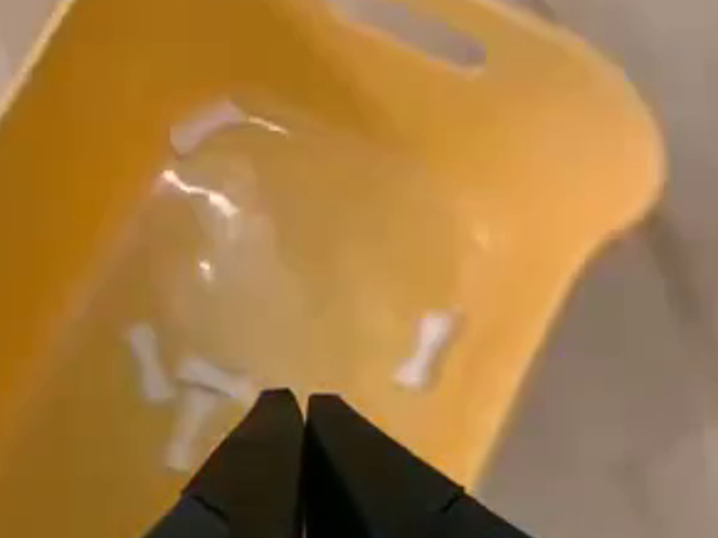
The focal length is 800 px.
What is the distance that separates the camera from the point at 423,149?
25.9cm

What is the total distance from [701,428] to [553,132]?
0.353 ft

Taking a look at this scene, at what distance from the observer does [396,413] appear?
0.245m

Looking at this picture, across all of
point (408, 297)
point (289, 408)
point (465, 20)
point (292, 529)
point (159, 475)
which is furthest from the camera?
point (408, 297)

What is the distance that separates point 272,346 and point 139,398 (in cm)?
4.4

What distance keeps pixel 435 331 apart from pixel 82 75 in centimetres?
12.8

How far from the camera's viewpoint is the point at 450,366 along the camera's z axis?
0.815ft

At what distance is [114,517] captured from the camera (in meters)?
0.226

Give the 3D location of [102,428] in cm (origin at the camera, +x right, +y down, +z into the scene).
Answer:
(-7.8, 4.8, 23.2)

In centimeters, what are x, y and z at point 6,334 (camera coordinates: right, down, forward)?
(-9.7, 1.8, 20.7)

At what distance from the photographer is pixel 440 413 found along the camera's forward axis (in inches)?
9.59

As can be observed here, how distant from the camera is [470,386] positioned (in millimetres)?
239

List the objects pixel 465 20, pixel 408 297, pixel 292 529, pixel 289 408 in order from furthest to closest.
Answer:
pixel 408 297
pixel 465 20
pixel 289 408
pixel 292 529

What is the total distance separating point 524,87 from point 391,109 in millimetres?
47

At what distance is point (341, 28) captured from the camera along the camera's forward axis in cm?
22.6

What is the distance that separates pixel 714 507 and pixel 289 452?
0.697ft

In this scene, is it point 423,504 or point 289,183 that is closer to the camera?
point 423,504

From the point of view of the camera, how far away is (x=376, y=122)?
257mm

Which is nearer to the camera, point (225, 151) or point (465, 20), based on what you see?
point (465, 20)

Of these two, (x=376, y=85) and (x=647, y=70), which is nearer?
(x=376, y=85)

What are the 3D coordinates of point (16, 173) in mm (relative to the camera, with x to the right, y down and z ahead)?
(-83, -23, 185)

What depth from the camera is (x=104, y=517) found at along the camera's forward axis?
0.225 m

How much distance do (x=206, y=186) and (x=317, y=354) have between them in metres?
0.064
